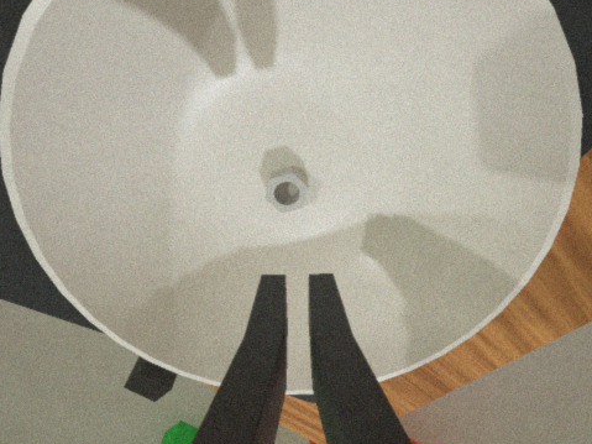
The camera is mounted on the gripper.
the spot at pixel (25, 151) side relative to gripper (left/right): Left
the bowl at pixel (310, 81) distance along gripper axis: 7 cm
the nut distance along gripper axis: 6 cm
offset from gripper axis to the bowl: Right 1 cm, then up 6 cm
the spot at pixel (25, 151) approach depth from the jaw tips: 2 cm
